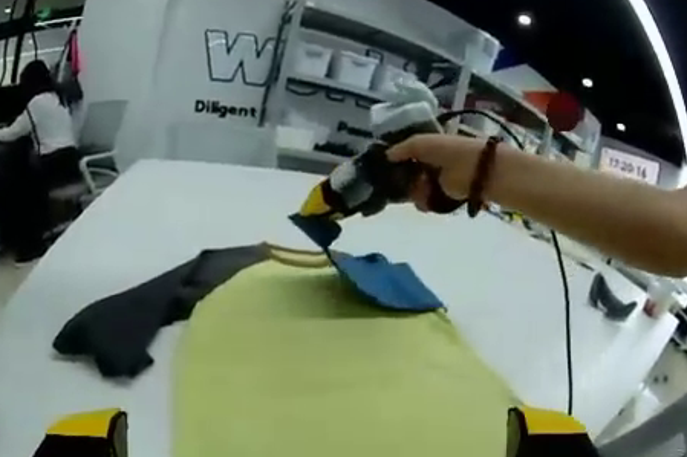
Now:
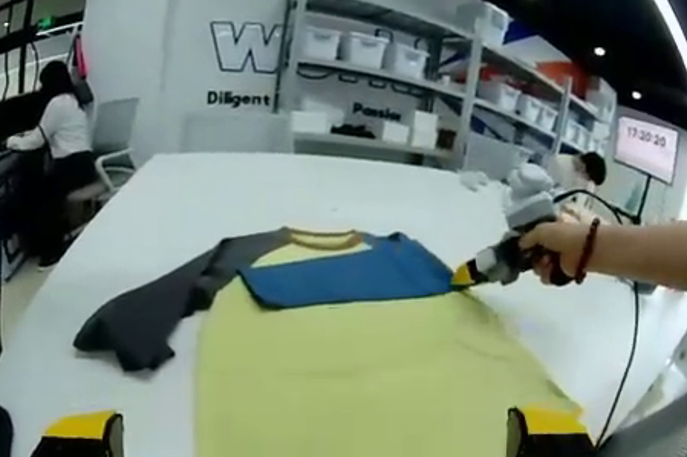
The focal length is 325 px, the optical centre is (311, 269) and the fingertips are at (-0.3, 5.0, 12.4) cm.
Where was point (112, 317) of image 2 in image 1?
[93, 321]
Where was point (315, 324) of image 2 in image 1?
[293, 338]
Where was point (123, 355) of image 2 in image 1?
[102, 360]
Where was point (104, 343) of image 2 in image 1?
[84, 346]
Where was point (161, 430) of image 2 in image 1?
[139, 435]
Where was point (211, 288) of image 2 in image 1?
[192, 298]
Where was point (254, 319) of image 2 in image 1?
[233, 330]
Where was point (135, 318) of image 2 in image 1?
[115, 324]
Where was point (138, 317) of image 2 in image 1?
[119, 322]
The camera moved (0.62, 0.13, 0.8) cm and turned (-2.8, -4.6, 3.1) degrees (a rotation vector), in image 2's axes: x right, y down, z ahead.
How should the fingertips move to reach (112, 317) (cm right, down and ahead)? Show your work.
Match in image 1: (93, 321)
Lens distortion: too large to triangulate
Depth by eye ≈ 26.8 cm
Right of the camera ≈ -19.2 cm
Down from the camera ≈ 4.5 cm
Offset = (right, down, depth) - fingertips = (-19.2, 4.5, 26.8) - (-0.3, 5.0, 12.4) = (-18.9, -0.5, 14.4) cm
Would the fingertips close on that exact spot? no
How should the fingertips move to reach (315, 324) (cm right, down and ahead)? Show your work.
Match in image 1: (293, 338)
Lens distortion: small
Without the rotation = (293, 338) rotated by (2.8, 4.6, -3.1) degrees = (322, 322)
Shift in x = 322 - 315 = 7 px, too small to triangulate
Depth by eye ≈ 33.7 cm
Right of the camera = (x - centre x) × depth / focal length = (315 - 311) × 33.7 / 325 = 0.4 cm
Down from the camera = (y - centre y) × depth / focal length = (324 - 269) × 33.7 / 325 = 5.7 cm
Offset = (right, down, depth) - fingertips = (0.4, 5.7, 33.7) - (-0.3, 5.0, 12.4) = (0.7, 0.7, 21.3) cm
Would the fingertips close on that exact spot? no
